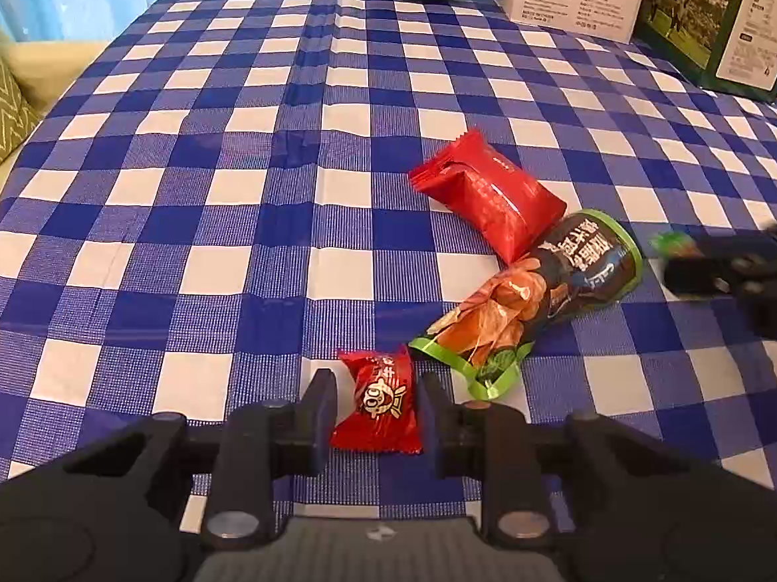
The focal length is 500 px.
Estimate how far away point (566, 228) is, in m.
0.214
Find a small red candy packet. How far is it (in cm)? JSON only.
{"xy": [379, 412], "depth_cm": 14.4}
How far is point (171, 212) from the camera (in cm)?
22.4
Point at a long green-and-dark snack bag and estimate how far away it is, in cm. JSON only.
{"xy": [532, 299], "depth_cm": 17.7}
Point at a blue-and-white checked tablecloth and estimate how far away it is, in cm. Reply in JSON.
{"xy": [192, 213], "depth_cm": 22.5}
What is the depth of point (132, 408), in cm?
15.9
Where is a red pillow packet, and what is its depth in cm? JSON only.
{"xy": [489, 193], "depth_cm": 21.5}
